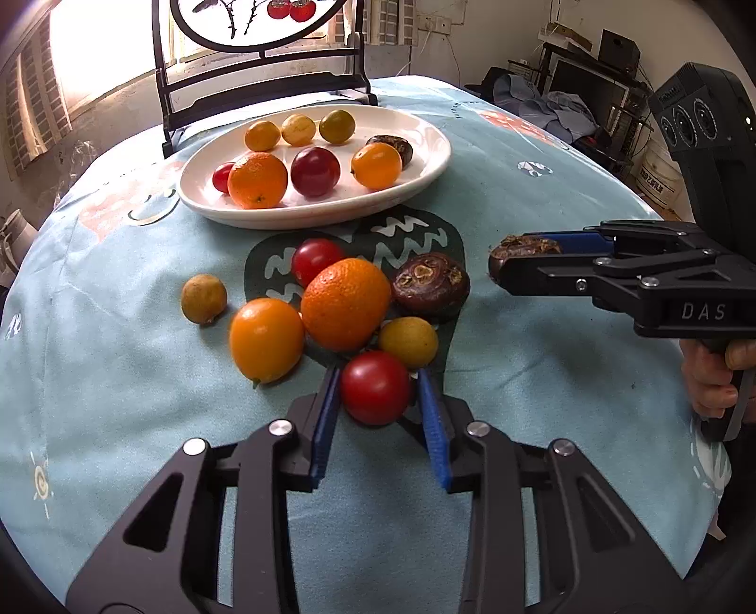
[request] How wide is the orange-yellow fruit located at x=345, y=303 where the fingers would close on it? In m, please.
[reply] Around 0.035 m.
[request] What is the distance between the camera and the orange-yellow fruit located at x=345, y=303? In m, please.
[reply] Around 0.119 m.
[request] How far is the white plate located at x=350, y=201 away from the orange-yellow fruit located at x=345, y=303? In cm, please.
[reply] Around 7.3 cm.
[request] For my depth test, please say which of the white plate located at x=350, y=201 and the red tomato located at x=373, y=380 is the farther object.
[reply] The white plate.
